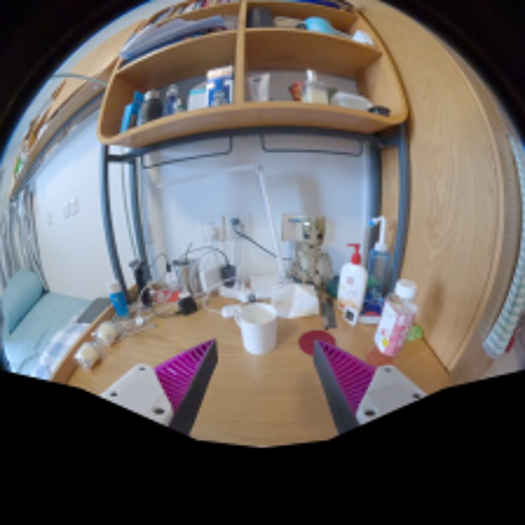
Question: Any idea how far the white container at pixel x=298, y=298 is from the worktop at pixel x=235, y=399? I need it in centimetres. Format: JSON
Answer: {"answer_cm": 30.2}

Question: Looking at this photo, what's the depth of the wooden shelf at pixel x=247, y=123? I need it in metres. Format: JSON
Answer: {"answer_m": 0.424}

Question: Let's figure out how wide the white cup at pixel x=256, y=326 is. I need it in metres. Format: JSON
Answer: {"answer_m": 0.064}

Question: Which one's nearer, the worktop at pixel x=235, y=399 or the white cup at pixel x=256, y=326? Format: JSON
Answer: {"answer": "worktop"}

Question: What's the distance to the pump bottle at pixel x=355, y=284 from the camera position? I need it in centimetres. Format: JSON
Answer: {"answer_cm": 48.1}

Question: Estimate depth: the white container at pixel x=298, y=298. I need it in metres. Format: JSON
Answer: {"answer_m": 0.523}

